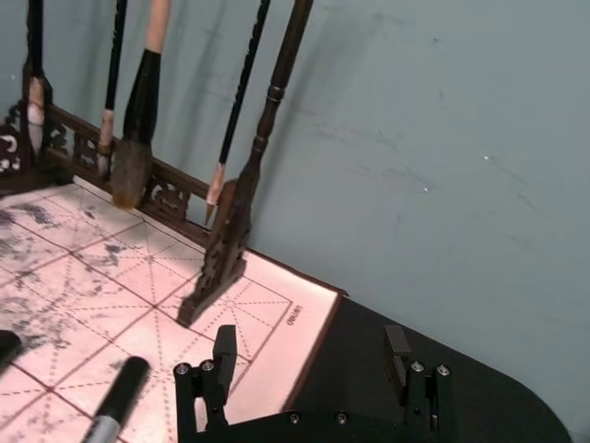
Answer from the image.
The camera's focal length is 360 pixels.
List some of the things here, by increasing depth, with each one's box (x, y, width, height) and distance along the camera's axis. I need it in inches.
- black marker: [82, 356, 67, 87]; 8.8 in
- calligraphy brush: [111, 0, 60, 210]; 12.1 in
- white grid practice mat: [0, 178, 337, 265]; 12.3 in
- calligraphy brush: [97, 0, 30, 179]; 13.0 in
- calligraphy brush: [28, 0, 16, 154]; 13.1 in
- wooden brush stand: [0, 0, 313, 327]; 16.5 in

